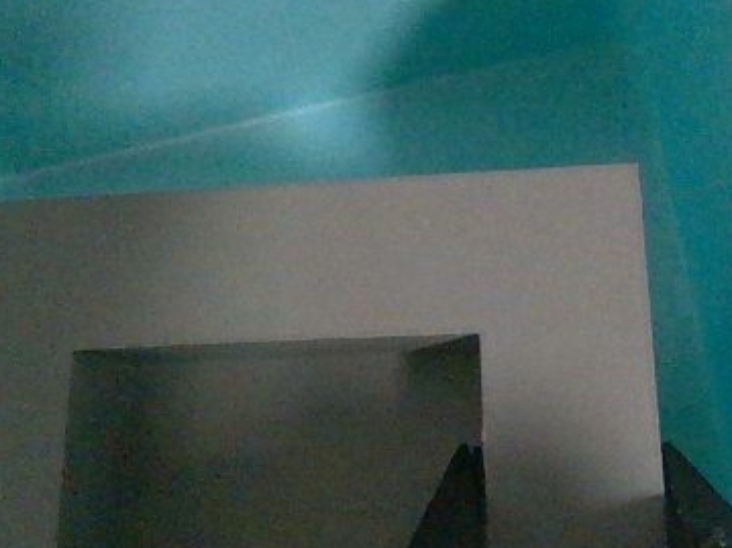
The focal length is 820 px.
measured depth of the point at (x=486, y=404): 3.5 in
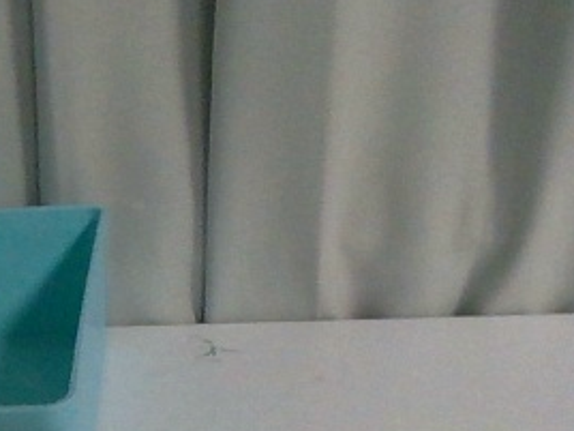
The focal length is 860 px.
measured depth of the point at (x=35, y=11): 20.8 in
